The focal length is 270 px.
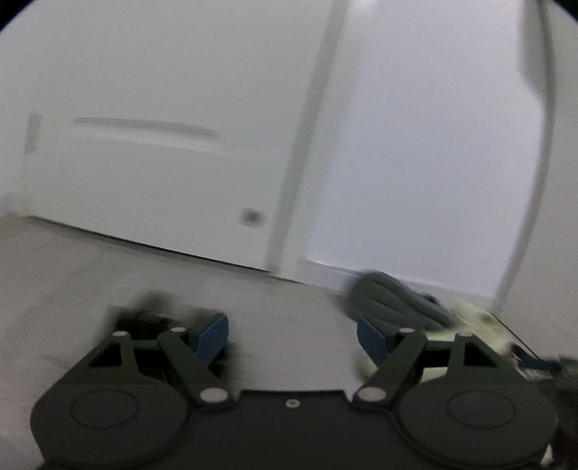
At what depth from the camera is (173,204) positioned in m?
0.57

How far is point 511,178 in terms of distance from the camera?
629 millimetres

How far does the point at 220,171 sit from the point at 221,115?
12.5 cm

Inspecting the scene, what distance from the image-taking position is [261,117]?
1.703ft

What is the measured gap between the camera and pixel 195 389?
6.1 cm

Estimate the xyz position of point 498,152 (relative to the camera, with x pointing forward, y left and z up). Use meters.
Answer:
(0.602, -0.630, 0.307)

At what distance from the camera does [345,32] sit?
1.518 feet

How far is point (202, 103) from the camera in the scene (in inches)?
19.56

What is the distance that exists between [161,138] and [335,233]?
464mm

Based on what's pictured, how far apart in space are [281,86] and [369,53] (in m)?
0.24

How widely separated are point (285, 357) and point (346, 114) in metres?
0.52

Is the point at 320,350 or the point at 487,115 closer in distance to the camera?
the point at 320,350

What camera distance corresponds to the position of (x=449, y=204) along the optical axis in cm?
63.9

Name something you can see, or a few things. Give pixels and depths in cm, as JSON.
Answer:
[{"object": "grey shoe", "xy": [390, 304], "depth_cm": 51.5}, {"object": "pale green shoe", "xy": [477, 318], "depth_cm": 71.3}]

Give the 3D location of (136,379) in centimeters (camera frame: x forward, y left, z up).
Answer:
(6.0, 4.3, -3.5)

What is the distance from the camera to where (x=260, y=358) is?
0.39m
